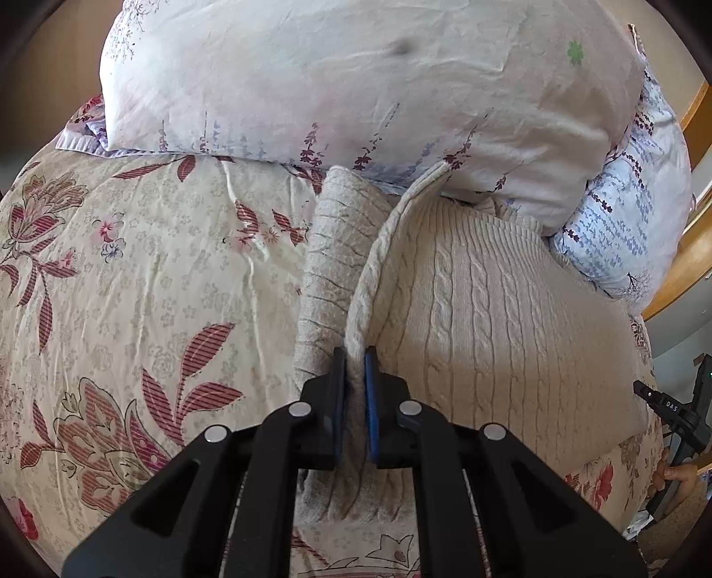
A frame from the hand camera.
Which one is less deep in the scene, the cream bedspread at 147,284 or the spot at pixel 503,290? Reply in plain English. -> Weighing the cream bedspread at 147,284 against the spot at pixel 503,290 for camera distance, the nearer is the cream bedspread at 147,284.
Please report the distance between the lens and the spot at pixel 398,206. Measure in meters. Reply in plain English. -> The spot at pixel 398,206 has a depth from the camera of 0.156 meters.
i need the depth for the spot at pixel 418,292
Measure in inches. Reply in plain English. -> Relative to the camera, the spot at pixel 418,292 sits at a depth of 5.8 inches.
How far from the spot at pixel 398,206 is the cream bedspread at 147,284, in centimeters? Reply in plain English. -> The direct distance between the cream bedspread at 147,284 and the spot at pixel 398,206 works out to 15.0 centimeters.
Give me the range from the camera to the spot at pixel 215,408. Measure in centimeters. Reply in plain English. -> The spot at pixel 215,408 has a depth from the camera of 10.4 centimeters.
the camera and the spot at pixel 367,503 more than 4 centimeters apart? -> Yes.
